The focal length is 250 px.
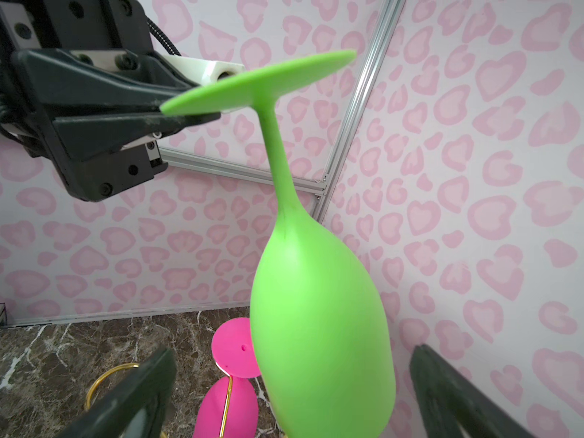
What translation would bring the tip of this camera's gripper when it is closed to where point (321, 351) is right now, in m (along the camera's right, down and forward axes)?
(0.014, 0.003, 0.013)

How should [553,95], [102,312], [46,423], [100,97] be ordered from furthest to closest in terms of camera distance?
1. [102,312]
2. [46,423]
3. [553,95]
4. [100,97]

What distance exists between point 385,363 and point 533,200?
1.397 ft

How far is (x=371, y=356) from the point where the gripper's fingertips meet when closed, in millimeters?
45

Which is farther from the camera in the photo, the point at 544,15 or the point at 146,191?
the point at 146,191

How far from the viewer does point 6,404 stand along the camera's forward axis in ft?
1.33

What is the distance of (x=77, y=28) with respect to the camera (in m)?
0.13

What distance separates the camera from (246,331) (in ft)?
0.98

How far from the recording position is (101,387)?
0.47m

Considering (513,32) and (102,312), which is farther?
(102,312)

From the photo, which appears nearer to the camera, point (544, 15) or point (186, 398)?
point (544, 15)

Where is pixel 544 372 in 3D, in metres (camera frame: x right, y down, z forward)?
(0.363, 0.206, 0.351)

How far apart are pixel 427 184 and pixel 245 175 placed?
422 mm

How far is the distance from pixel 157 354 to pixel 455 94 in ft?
2.03

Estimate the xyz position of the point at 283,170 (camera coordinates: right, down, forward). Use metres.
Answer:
(-0.004, -0.020, 0.106)

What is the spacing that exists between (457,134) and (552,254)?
246 mm

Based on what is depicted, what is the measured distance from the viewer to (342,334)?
4.26 inches

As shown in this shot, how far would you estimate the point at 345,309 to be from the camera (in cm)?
11.0

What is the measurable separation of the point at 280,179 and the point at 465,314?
492 mm

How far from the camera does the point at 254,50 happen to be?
1.787 ft

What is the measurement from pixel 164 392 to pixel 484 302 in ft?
1.66

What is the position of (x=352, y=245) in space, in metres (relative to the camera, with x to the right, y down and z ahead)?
(0.169, 0.068, 0.679)

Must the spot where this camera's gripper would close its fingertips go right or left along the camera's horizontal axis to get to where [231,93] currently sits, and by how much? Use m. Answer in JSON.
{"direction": "left", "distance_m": 0.017}

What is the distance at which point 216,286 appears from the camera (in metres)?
0.78

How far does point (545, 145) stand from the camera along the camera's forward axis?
0.38 m

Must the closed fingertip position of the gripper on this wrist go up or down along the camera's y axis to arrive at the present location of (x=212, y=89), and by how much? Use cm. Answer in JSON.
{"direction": "up", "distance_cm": 8.4}

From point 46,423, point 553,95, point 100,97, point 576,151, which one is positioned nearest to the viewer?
point 100,97
